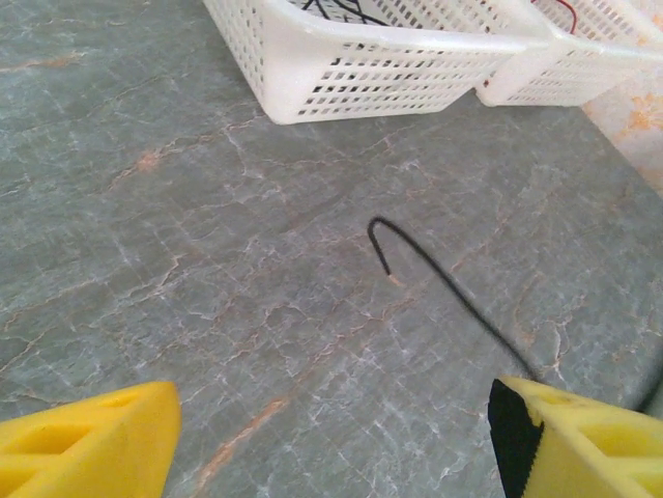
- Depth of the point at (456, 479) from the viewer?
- Looks like 218 mm.
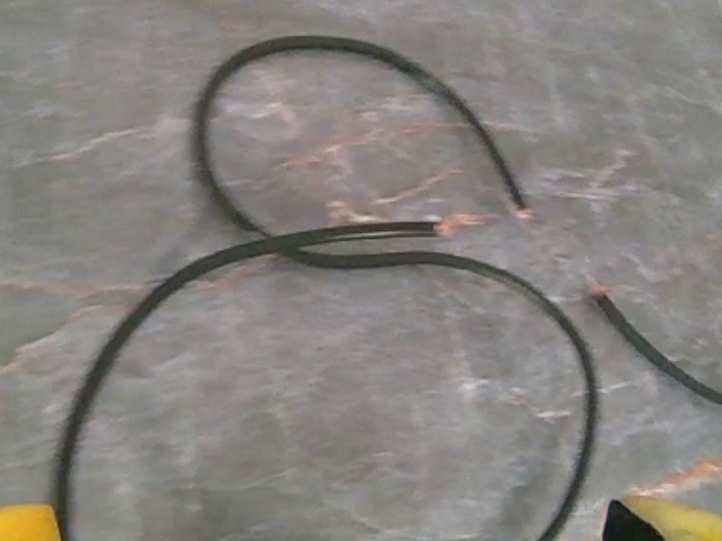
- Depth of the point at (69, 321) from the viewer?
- Looks like 144 mm.
